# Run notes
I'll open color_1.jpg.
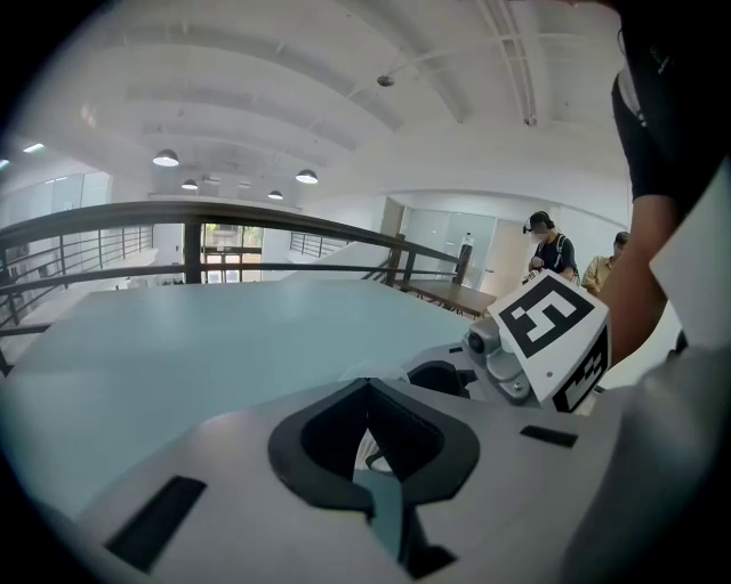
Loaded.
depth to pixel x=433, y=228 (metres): 4.72
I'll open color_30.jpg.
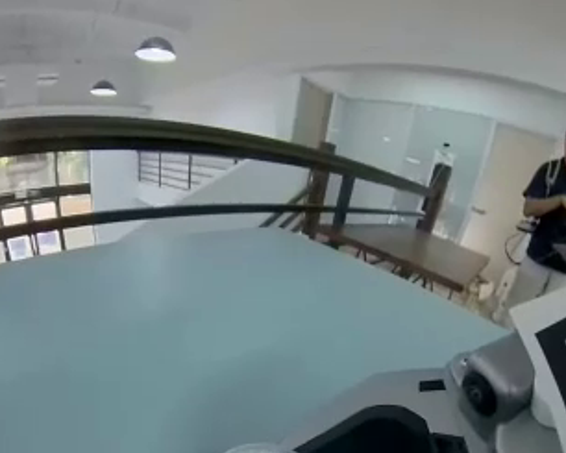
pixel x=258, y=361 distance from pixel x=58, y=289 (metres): 0.35
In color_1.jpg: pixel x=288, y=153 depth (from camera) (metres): 3.72
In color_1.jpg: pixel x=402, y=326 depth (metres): 0.46
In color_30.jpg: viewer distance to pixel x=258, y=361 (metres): 0.28
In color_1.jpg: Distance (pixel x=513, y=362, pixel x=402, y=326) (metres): 0.37
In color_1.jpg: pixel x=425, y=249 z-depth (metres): 1.64
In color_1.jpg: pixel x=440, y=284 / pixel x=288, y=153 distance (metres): 5.17
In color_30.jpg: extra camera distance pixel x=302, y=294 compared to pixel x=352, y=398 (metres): 0.35
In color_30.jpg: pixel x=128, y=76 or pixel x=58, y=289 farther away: pixel x=128, y=76
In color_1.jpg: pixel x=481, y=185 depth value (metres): 2.40
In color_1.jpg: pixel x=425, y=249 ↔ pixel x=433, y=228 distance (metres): 3.69
